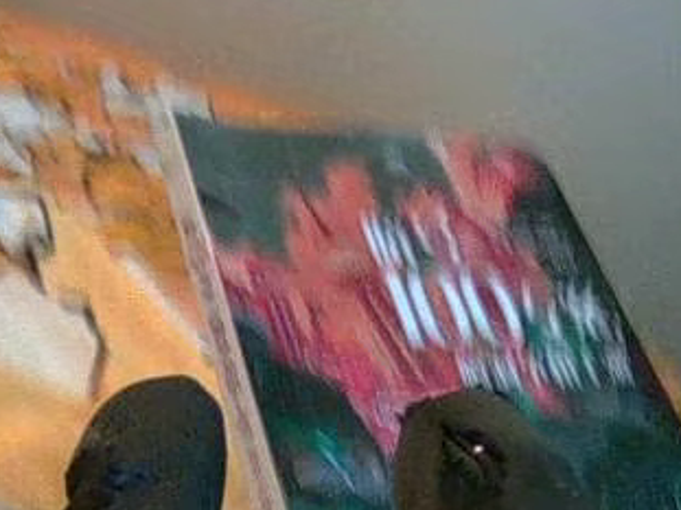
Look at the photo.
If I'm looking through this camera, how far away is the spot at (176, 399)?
9.2 cm

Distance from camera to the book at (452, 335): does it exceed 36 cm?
nope

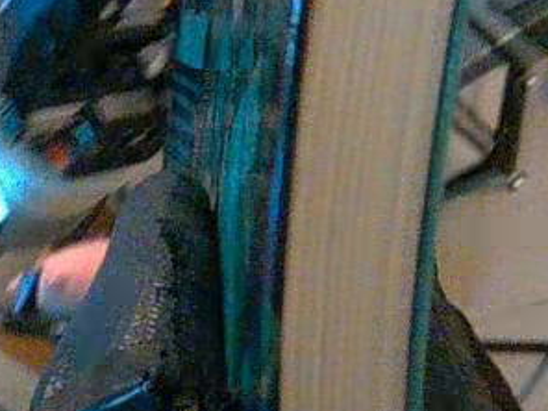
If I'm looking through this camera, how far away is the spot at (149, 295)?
6.6 cm

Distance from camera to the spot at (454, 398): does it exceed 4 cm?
yep

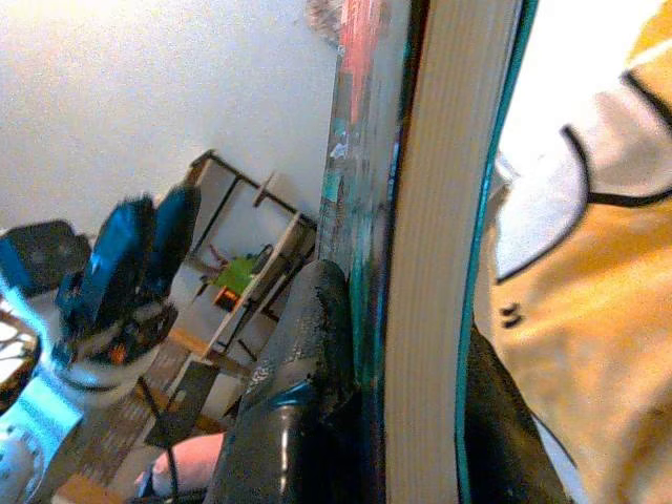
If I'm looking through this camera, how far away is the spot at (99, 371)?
23.6 cm

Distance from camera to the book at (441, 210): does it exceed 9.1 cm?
nope

